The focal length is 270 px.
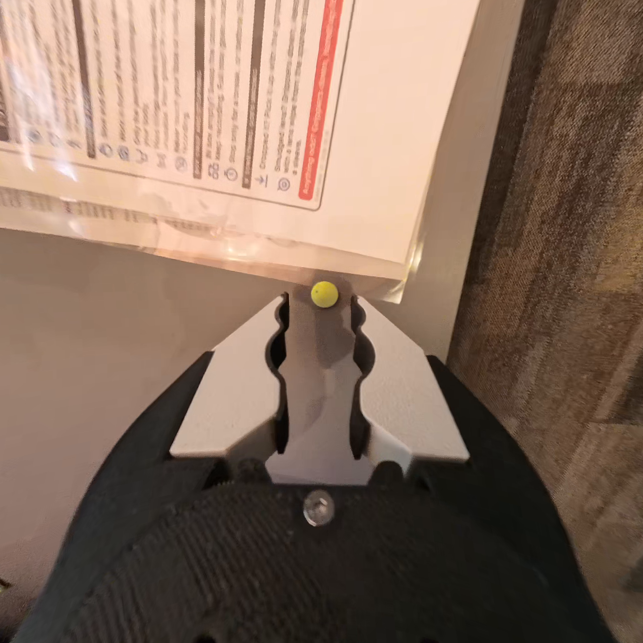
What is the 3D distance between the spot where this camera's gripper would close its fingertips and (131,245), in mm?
116

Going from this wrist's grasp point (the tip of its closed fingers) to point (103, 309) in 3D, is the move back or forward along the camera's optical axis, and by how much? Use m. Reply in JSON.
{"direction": "forward", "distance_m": 0.023}

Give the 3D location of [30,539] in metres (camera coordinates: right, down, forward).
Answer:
(-0.298, 0.224, 0.276)

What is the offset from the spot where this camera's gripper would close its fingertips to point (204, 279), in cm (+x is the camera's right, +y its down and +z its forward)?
(-7.1, -1.1, 1.1)

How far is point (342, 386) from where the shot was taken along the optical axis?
0.602 ft

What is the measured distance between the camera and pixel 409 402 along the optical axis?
0.075m

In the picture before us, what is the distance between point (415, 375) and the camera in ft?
0.275

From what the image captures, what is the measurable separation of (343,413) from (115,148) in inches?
8.04

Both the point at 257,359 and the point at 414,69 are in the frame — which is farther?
the point at 414,69

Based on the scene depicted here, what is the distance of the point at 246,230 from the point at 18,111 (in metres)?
0.126

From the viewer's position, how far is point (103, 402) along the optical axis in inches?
8.00

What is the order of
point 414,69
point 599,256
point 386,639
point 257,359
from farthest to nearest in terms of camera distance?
point 599,256 → point 414,69 → point 257,359 → point 386,639

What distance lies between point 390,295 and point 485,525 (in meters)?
0.120

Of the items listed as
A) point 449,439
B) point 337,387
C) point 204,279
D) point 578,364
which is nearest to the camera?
point 449,439

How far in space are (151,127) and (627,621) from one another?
106.92 inches

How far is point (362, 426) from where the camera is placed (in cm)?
7.2

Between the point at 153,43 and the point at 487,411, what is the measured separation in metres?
0.202

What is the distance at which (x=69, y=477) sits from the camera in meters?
0.237

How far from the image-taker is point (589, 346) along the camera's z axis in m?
0.900

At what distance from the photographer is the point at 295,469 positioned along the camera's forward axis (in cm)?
21.4

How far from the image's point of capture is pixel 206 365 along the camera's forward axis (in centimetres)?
8.7

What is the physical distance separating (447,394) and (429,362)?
0.014 m

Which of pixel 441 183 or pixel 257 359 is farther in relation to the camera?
pixel 441 183

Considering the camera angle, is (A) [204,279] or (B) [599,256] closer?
(A) [204,279]

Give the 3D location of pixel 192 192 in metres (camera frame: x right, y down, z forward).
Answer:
(-0.070, -0.070, 0.146)

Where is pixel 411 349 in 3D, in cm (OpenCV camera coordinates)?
(3.2, 1.0, 9.5)

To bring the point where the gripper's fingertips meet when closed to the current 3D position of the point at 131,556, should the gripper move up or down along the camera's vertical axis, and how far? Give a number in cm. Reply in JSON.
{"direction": "down", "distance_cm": 5.3}
